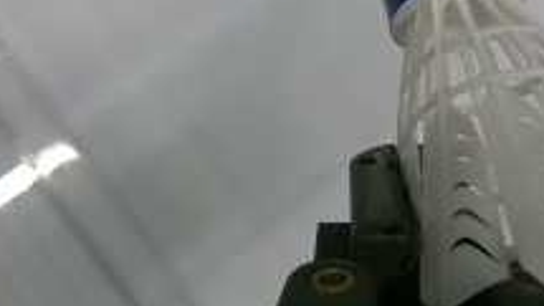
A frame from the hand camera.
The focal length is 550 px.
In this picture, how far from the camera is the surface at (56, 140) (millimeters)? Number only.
260
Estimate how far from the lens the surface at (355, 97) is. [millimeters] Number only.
258
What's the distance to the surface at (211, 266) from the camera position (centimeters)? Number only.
25.1
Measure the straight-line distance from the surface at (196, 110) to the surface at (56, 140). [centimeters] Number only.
6.3
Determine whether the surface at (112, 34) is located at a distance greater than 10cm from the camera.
yes
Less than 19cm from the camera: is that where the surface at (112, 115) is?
no
